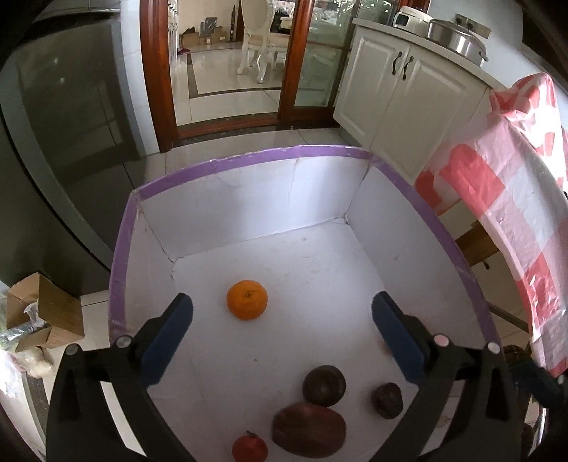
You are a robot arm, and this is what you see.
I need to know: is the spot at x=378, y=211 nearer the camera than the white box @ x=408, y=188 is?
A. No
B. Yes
A.
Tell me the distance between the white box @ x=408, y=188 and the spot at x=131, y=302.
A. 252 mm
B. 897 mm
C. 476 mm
A.
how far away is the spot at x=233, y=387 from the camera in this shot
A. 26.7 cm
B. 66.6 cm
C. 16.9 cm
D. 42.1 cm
C.
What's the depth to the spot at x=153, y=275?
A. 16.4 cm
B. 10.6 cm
A.
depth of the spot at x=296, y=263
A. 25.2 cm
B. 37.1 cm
A.
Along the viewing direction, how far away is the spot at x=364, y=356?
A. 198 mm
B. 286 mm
A.
